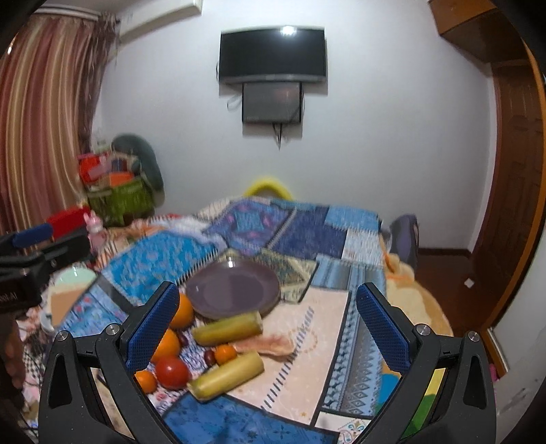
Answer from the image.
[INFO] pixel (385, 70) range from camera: 101 centimeters
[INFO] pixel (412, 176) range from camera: 129 centimeters
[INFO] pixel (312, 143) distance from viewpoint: 134 centimeters
